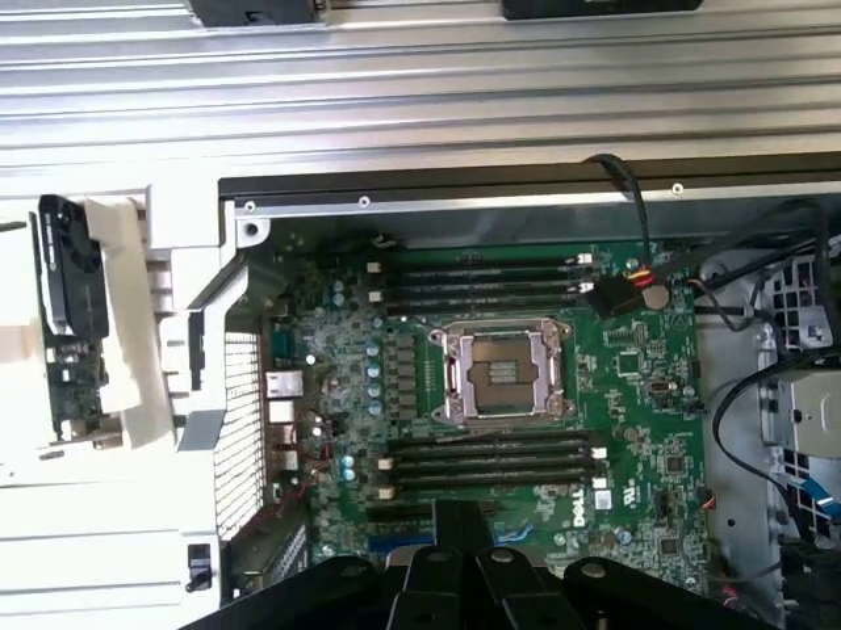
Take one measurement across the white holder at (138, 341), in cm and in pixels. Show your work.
Physical size ~ 18.3 cm
Edges: (104, 201), (143, 445)
Size in the image = sqrt((143 - 104)**2 + (445 - 201)**2) = 247 px
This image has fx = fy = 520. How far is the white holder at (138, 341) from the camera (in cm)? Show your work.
Distance = focal length * physical size / size in the image = 520 * 18.3 / 247 = 38.5 cm
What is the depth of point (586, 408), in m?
0.373
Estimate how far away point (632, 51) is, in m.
0.402
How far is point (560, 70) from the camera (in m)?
0.403
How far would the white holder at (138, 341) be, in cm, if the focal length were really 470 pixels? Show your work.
Distance = focal length * physical size / size in the image = 470 * 18.3 / 247 = 34.8 cm
